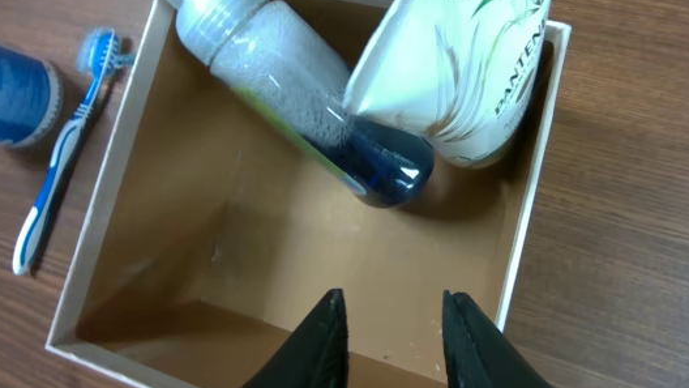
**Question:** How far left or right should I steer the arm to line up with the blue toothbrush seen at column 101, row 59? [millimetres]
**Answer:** left: 224 mm

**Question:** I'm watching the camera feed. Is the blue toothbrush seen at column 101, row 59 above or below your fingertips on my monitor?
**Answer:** above

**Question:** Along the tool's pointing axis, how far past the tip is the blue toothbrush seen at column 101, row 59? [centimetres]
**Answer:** 23.4 cm

